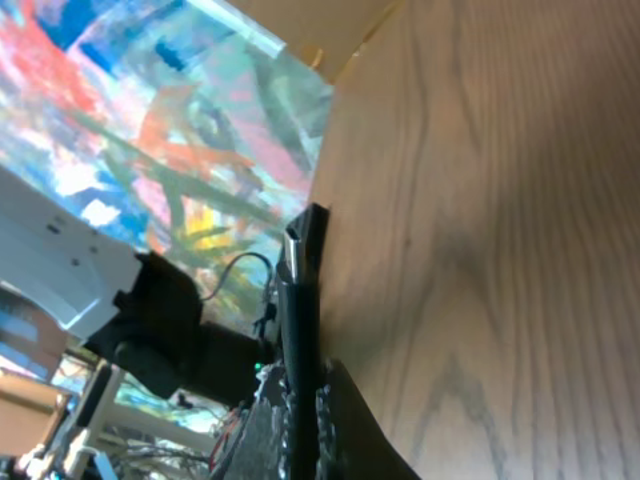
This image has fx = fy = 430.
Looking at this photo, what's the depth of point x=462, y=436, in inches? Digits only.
8.5
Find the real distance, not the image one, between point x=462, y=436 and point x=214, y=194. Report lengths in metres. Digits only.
0.966
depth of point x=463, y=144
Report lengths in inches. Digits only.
13.1
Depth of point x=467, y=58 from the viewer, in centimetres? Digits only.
38.9
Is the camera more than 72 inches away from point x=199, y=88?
No
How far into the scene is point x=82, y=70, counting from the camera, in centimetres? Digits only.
86.6
